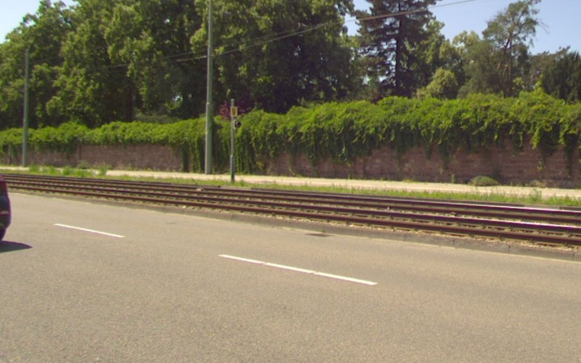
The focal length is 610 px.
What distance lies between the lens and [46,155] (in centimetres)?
5512

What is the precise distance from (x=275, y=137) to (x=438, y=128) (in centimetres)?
1048

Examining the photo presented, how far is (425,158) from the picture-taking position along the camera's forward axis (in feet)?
80.8

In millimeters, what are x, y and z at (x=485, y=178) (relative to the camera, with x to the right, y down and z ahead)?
(7553, -83, 22664)

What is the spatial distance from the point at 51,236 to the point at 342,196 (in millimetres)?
10821

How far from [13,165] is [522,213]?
2188 inches

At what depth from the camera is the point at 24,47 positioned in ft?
208

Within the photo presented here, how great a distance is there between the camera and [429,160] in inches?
968

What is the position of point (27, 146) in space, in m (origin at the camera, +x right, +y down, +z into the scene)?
(-22.56, -3.17, 57.01)

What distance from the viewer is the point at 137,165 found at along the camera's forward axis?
43337 millimetres

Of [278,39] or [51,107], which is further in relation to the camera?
[51,107]

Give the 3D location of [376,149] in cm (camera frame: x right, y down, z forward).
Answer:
(386, -138, 2670)

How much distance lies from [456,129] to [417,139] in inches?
85.3

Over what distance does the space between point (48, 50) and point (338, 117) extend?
143ft

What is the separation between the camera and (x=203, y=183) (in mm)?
31009

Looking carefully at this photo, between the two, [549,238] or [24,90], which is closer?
[549,238]

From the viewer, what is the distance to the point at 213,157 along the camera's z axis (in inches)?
1432

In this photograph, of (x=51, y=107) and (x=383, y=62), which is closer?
(x=383, y=62)

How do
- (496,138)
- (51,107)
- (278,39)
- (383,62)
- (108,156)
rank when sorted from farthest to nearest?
(51,107), (383,62), (108,156), (278,39), (496,138)

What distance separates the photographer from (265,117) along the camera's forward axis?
33.3 metres

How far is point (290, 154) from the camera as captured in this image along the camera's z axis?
102 feet

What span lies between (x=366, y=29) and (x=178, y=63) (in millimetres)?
17693

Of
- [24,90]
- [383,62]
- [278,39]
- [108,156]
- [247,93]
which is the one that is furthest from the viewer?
[24,90]
